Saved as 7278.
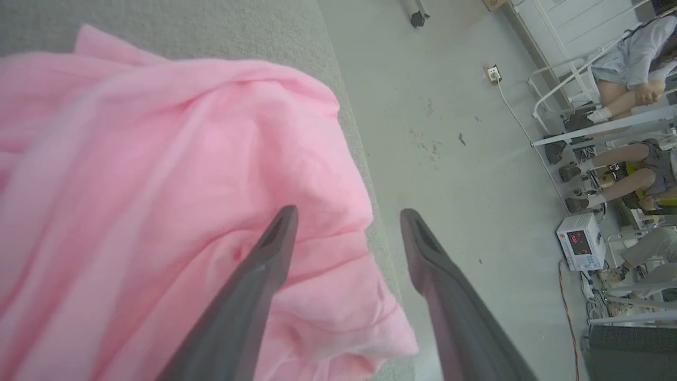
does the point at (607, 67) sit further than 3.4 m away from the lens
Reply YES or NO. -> NO
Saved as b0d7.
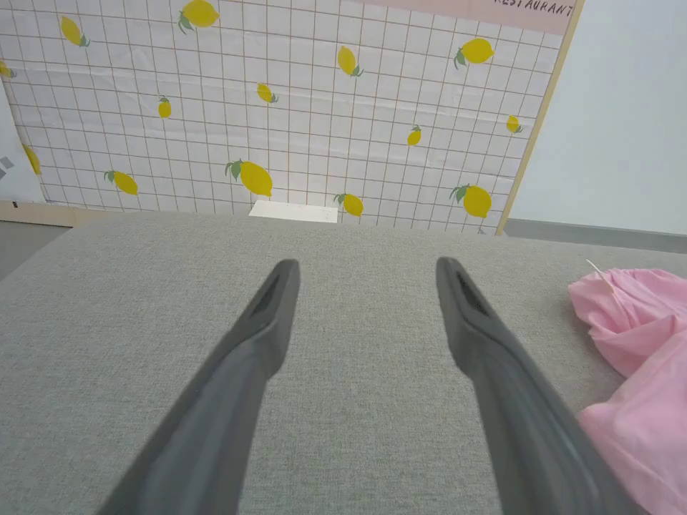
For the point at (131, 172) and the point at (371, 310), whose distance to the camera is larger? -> The point at (131, 172)
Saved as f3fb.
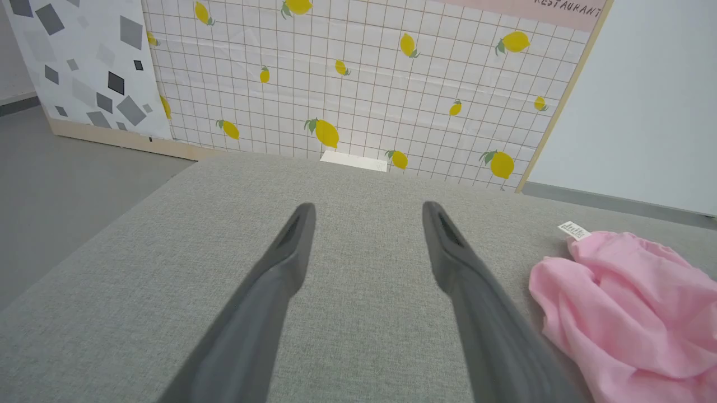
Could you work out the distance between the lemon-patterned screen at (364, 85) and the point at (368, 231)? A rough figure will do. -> 0.6 m
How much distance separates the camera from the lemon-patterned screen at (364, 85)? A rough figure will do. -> 0.8 m
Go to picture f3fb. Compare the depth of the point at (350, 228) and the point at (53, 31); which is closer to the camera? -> The point at (350, 228)
